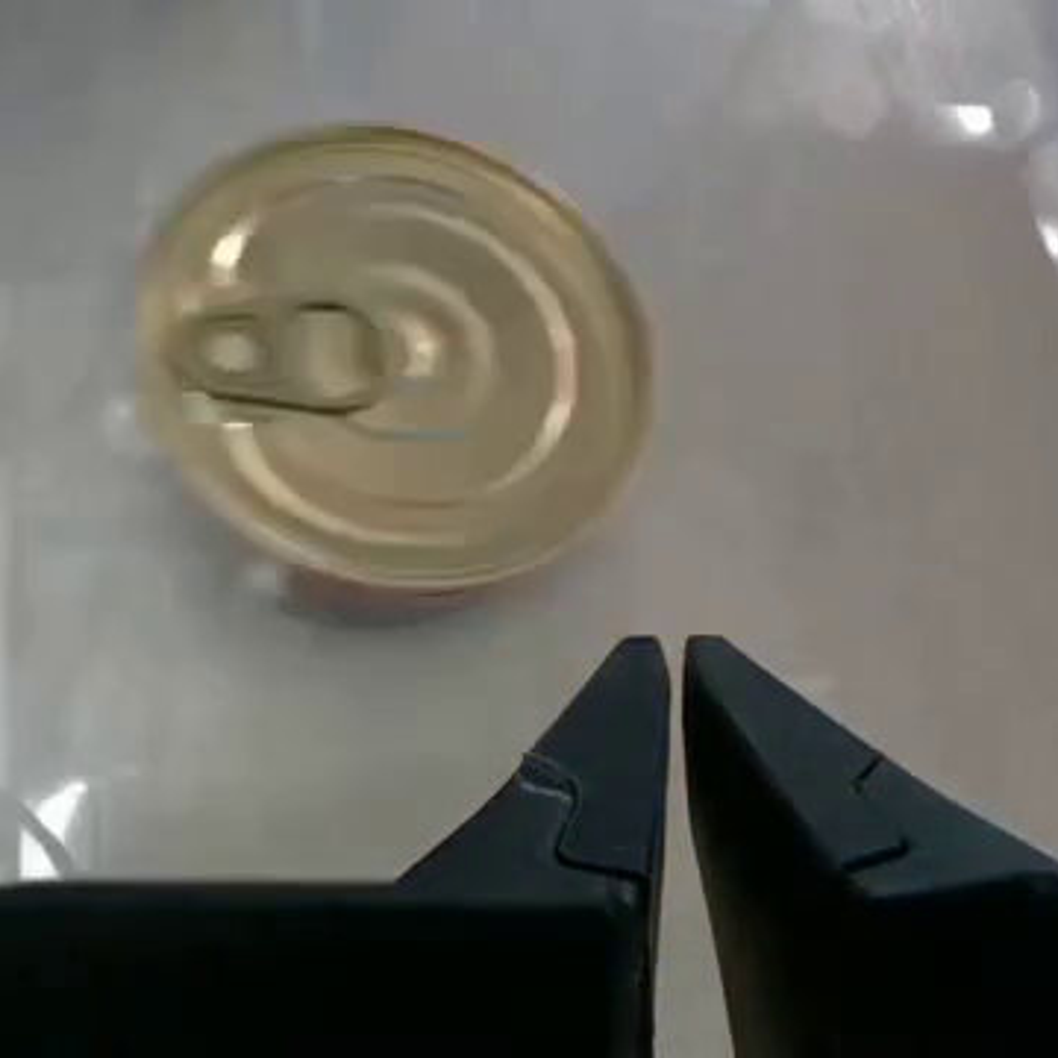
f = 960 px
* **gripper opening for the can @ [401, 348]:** 7.9 centimeters
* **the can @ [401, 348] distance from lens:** 15.2 centimeters
